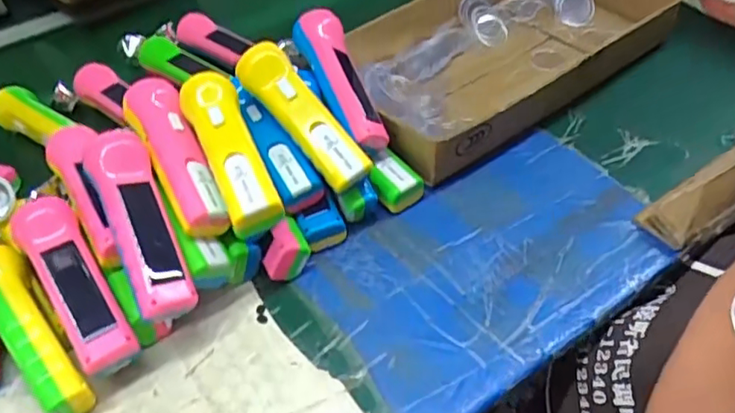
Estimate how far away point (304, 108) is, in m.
0.53
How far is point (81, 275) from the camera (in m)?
0.47
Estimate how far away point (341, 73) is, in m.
0.57
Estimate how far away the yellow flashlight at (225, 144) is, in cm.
51.0
